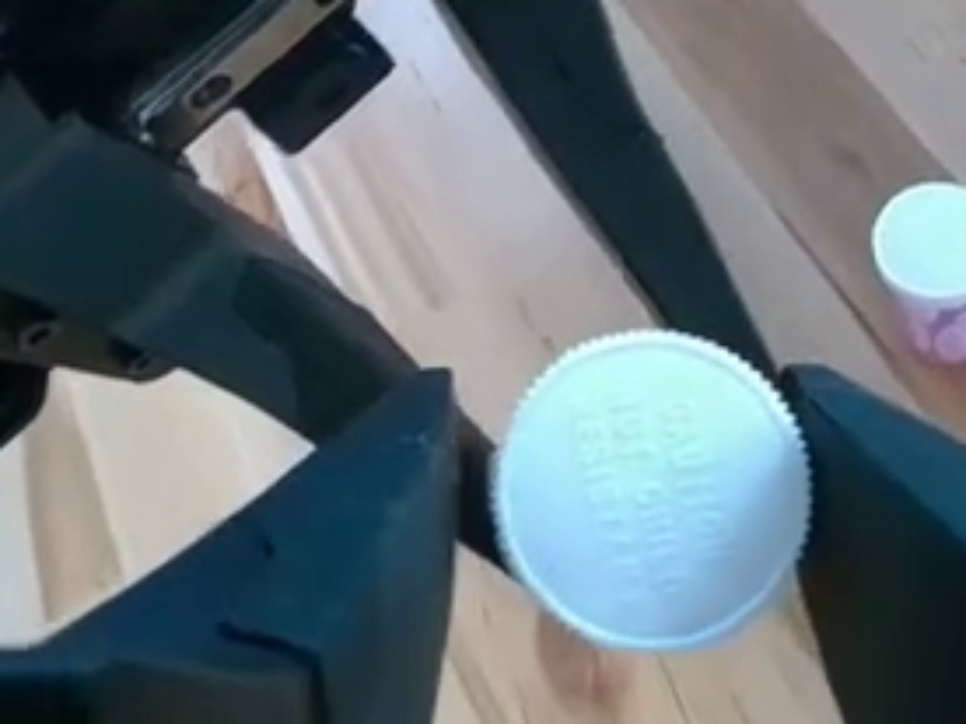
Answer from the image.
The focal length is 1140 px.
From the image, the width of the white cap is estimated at three centimetres.
